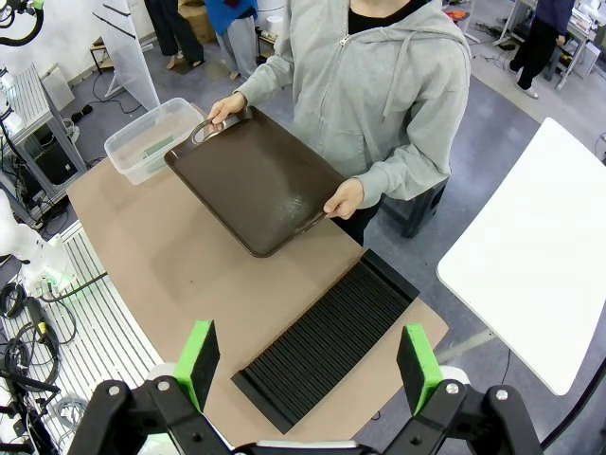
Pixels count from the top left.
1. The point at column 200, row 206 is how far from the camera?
Estimated at 99.7 centimetres.
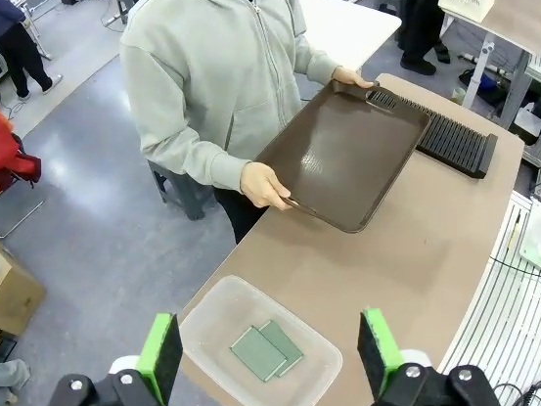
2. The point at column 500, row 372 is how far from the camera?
Estimated at 76.4 centimetres.
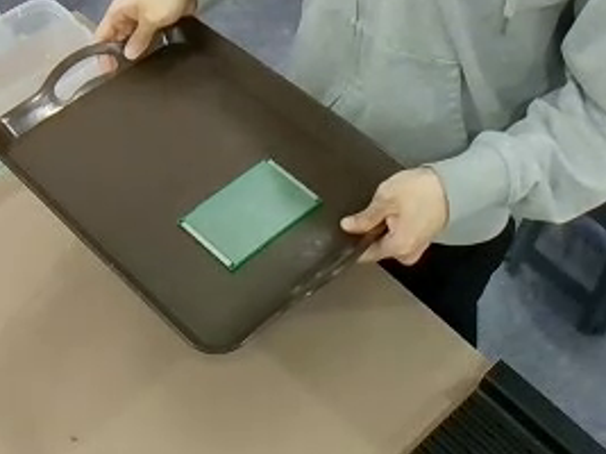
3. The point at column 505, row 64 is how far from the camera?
Estimated at 82.9 centimetres.
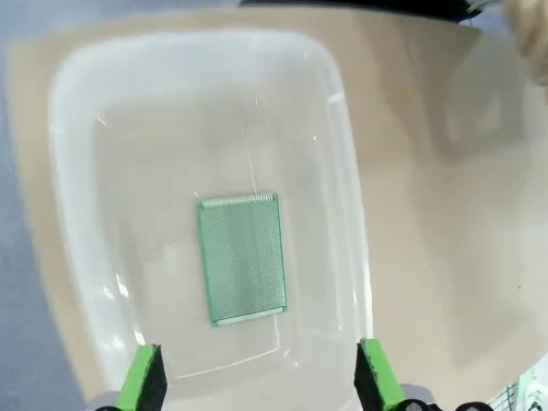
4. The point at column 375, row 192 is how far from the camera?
Estimated at 42.5 centimetres.
